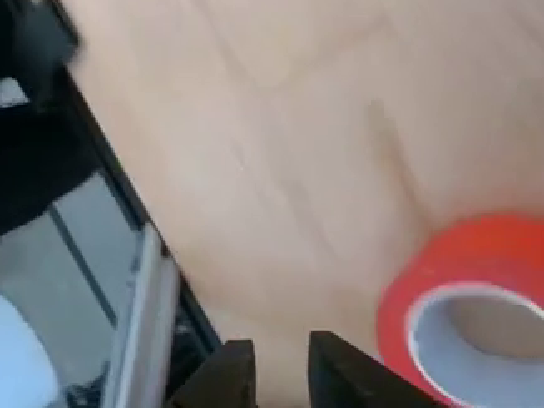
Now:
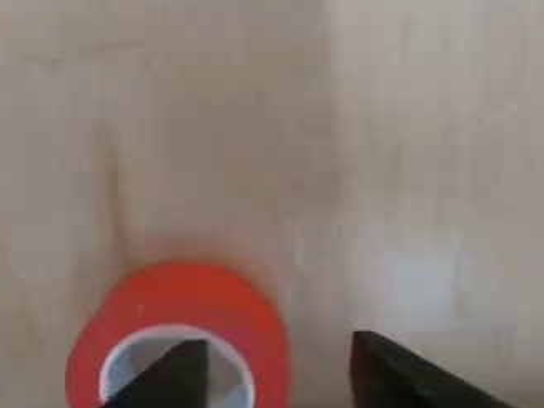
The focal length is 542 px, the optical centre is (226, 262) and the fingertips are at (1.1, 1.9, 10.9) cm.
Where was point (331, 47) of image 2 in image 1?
out of view
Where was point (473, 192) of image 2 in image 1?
out of view
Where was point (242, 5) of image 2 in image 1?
out of view
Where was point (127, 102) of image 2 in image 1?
[388, 78]
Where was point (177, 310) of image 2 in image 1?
[472, 267]
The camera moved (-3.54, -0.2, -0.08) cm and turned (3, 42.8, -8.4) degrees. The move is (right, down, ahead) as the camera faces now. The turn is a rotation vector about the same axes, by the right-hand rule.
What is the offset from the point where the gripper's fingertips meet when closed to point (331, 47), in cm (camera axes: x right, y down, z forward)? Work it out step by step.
Same point in image 1: out of view, so can't triangulate
Estimated depth ≈ 13.3 cm
Right of the camera = (x − centre x) × depth ÷ focal length = (331 − 226) × 13.3 ÷ 542 = 2.6 cm
Down from the camera = (y − centre y) × depth ÷ focal length = (47 − 262) × 13.3 ÷ 542 = -5.3 cm
From the fingertips = (right, down, depth) − fingertips = (2.6, -5.3, 13.3) − (1.1, 1.9, 10.9) = (1.5, -7.2, 2.4) cm
Between the fingers? no
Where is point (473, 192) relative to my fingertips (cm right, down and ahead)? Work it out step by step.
Same point in image 1: out of view, so can't triangulate
Estimated depth ≈ 14.4 cm
Right of the camera = (x − centre x) × depth ÷ focal length = (473 − 226) × 14.4 ÷ 542 = 6.6 cm
Down from the camera = (y − centre y) × depth ÷ focal length = (192 − 262) × 14.4 ÷ 542 = -1.9 cm
From the fingertips = (right, down, depth) − fingertips = (6.6, -1.9, 14.4) − (1.1, 1.9, 10.9) = (5.5, -3.8, 3.5) cm
Between the fingers? no
